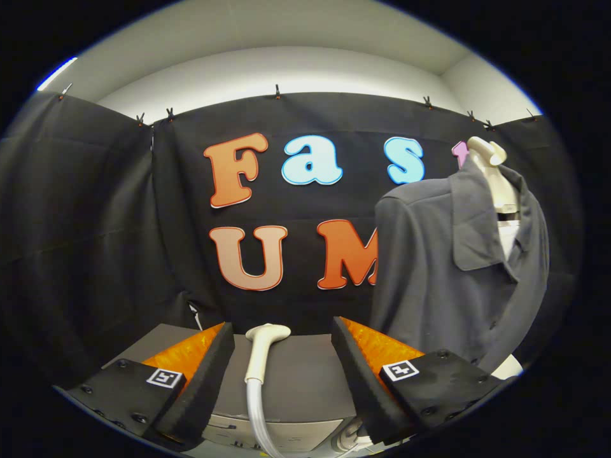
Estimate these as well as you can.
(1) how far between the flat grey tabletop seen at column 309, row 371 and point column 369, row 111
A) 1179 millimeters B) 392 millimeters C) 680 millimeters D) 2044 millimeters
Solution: A) 1179 millimeters
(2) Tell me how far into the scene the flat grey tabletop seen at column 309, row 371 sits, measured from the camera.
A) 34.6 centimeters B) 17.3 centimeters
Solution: A) 34.6 centimeters
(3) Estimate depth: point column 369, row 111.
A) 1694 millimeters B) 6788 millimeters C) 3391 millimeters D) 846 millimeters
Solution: D) 846 millimeters
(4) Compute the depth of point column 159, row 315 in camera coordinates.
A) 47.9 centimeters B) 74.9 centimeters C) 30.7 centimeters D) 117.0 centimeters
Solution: B) 74.9 centimeters
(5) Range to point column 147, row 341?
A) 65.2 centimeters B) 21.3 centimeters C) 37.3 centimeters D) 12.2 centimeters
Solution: C) 37.3 centimeters
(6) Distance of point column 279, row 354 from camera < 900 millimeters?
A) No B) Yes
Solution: B) Yes
